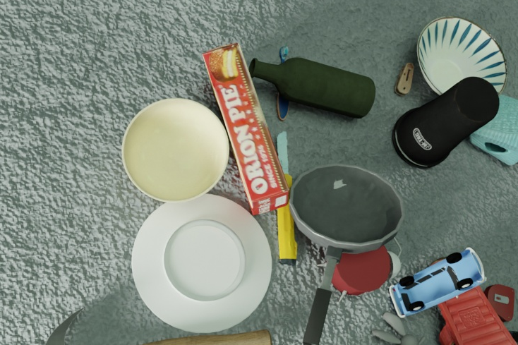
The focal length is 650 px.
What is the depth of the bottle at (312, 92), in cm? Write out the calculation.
Edges: (249, 66), (374, 101)
Actual span parallel to the image plane: about 21.0 cm
Apparent span = sqrt((374 - 249)^2 + (101 - 66)^2) = 130 px
Distance from the camera = focal length * actual span / apparent span = 650 * 21.0 / 130 = 105.0 cm
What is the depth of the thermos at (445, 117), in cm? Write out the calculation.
Edges: (396, 152), (498, 94)
Actual span parallel to the image plane: about 18.7 cm
Apparent span = sqrt((498 - 396)^2 + (152 - 94)^2) = 117 px
Distance from the camera = focal length * actual span / apparent span = 650 * 18.7 / 117 = 103.9 cm
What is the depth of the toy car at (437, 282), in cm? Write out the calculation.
Edges: (393, 304), (481, 261)
Actual span parallel to the image plane: about 15.2 cm
Apparent span = sqrt((481 - 393)^2 + (304 - 261)^2) = 98 px
Distance from the camera = focal length * actual span / apparent span = 650 * 15.2 / 98 = 100.8 cm
